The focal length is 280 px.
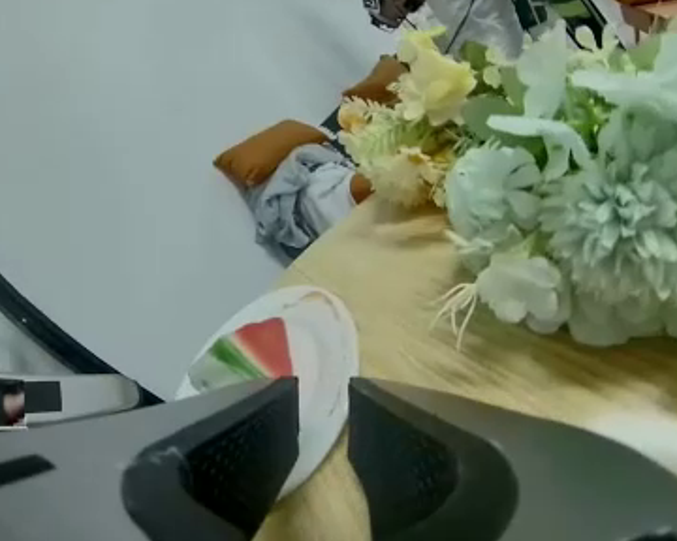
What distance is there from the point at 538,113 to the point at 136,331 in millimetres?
855

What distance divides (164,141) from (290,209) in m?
0.43

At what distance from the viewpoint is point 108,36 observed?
20.50 inches

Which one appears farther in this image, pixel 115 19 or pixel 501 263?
pixel 115 19

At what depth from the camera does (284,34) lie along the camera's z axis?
997 mm

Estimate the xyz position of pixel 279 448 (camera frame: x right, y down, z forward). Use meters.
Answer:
(-0.021, 0.066, 0.096)

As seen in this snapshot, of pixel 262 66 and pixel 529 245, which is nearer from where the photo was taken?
pixel 529 245

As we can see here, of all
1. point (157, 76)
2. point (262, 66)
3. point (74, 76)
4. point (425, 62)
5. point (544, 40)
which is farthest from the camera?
point (262, 66)

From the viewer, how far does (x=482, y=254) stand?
92 mm

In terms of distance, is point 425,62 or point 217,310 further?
point 217,310

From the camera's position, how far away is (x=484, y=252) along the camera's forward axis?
0.09 metres

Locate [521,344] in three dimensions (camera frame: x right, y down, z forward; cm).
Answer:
(7.7, 3.2, 10.9)

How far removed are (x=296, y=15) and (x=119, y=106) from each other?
38.84 inches

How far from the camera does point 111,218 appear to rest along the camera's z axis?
60.0 centimetres

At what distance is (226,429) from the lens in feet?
0.22

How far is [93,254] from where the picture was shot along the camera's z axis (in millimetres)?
570

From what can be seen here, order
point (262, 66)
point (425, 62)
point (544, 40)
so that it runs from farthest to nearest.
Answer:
point (262, 66)
point (425, 62)
point (544, 40)

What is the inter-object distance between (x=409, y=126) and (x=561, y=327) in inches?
5.73

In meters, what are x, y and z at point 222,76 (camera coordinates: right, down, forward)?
(-0.399, -0.675, 0.808)

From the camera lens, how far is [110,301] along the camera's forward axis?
601 millimetres

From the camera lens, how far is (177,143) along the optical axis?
2.361ft

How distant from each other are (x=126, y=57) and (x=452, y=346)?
1047mm

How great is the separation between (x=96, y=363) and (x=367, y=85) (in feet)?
4.32
